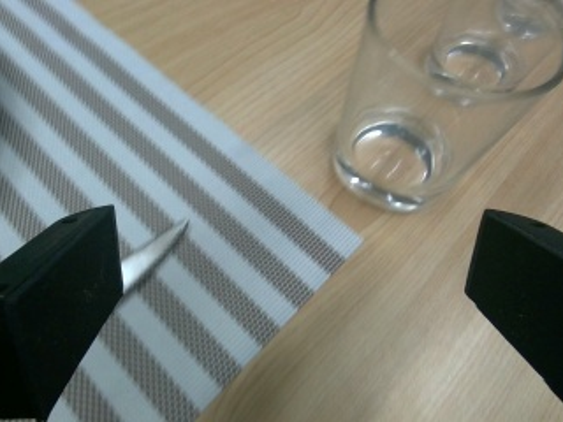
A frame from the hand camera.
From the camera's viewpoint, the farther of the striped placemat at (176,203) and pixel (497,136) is the striped placemat at (176,203).
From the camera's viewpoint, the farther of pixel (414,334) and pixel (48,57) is pixel (48,57).
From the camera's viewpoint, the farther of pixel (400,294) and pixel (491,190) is pixel (491,190).
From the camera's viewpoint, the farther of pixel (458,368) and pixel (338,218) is pixel (338,218).
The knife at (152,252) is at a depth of 171 millimetres.
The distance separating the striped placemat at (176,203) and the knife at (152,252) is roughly 29 millimetres.
